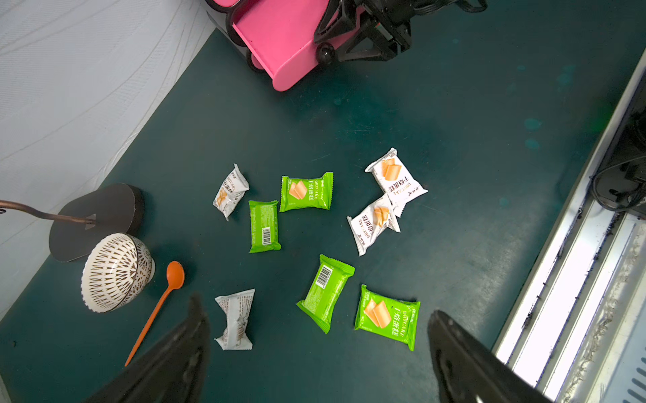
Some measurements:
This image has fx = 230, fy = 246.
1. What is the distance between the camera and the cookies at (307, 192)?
Approximately 342 millimetres.
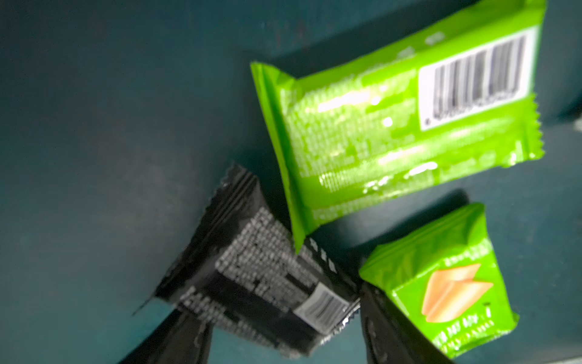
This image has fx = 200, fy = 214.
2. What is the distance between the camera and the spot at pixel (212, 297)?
Approximately 66 millimetres.
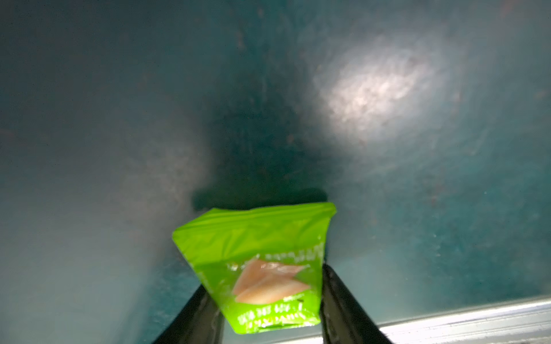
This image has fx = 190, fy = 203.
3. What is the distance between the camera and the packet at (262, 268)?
Approximately 64 millimetres.
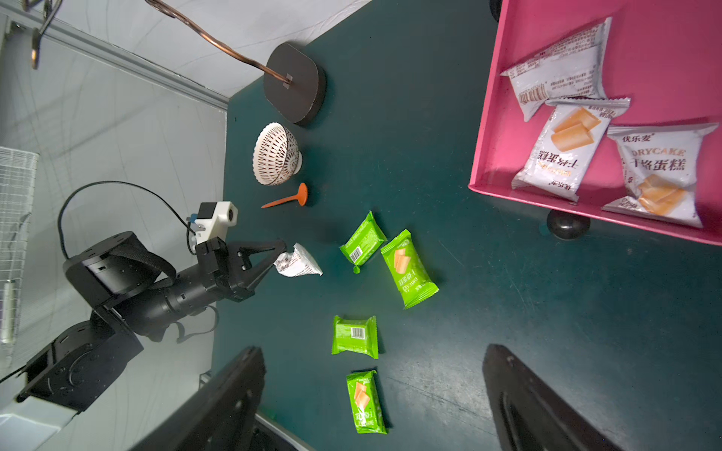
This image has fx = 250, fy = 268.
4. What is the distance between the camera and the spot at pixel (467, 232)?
Approximately 313 millimetres.
